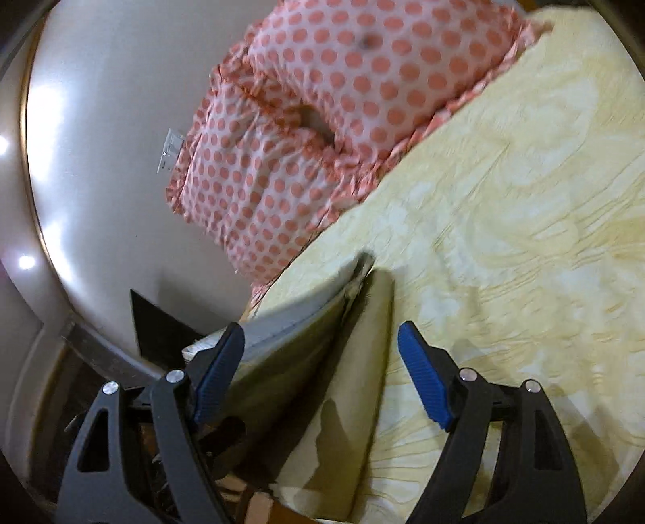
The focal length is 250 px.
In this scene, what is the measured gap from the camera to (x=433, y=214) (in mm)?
199

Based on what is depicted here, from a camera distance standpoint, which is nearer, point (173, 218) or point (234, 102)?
point (234, 102)

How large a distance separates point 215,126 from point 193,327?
3.289 ft

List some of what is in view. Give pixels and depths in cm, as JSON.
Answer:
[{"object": "pants", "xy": [315, 335], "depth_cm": 17.5}]

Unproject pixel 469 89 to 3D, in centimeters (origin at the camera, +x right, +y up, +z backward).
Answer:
(20.0, 23.4, -22.5)

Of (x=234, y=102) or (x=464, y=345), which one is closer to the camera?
(x=464, y=345)

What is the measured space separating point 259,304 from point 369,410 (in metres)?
0.55

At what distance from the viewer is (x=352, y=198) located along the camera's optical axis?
15.23 inches

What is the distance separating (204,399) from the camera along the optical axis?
68mm

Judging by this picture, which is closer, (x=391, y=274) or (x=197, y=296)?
(x=391, y=274)

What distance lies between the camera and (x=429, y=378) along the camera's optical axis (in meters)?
0.08

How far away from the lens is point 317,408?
0.516 ft

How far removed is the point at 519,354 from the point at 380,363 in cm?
9.7

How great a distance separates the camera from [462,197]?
0.18m

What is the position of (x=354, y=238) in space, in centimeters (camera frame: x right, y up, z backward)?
(4.5, 3.3, -32.2)

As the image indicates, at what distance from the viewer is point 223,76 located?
1.302ft

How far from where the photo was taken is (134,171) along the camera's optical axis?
2.001ft

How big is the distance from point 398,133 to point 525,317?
1.040ft
